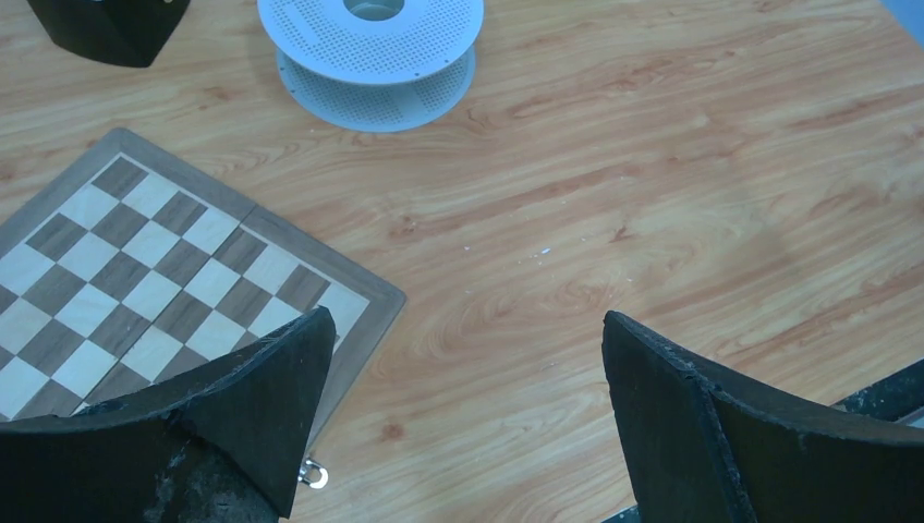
Relative to where the hand is now, is the chessboard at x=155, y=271 left or right? Answer: left
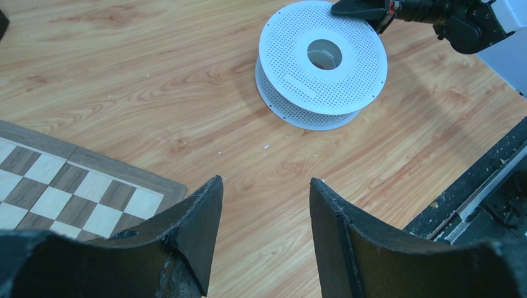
Relative to where the hand is now, is the chessboard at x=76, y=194 left or right? Answer: left
